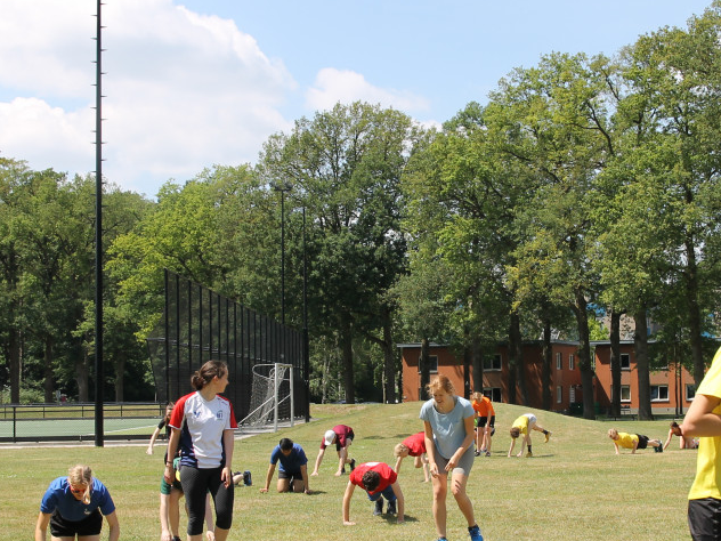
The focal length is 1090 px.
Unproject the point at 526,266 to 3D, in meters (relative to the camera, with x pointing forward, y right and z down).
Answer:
(57.42, 8.79, -0.20)

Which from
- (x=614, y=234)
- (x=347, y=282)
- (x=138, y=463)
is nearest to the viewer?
(x=138, y=463)

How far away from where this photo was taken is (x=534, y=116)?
6038 centimetres

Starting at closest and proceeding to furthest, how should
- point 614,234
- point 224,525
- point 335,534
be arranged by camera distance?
point 224,525 → point 335,534 → point 614,234

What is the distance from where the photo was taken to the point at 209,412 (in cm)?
971

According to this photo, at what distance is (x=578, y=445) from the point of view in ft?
105

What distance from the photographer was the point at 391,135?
7785 centimetres

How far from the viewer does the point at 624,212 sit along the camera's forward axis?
5332cm

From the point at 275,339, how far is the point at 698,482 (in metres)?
45.3

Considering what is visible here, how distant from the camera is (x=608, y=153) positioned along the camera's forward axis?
2279 inches

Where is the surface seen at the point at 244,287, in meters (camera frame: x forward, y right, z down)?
(73.81, -7.74, 1.16)

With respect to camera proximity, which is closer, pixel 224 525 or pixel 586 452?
pixel 224 525

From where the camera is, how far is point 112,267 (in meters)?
80.8

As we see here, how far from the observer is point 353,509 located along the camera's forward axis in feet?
49.0

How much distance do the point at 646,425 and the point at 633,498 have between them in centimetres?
3581

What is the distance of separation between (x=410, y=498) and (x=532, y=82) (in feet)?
160

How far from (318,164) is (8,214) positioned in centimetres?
2216

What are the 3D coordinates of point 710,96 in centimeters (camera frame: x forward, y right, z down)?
(5449, 1751, -869)

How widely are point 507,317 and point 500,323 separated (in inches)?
21.4

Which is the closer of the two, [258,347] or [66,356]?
[258,347]

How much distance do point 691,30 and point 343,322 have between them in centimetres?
3126

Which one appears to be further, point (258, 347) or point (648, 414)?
point (648, 414)

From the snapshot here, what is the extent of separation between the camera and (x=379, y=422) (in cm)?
4260
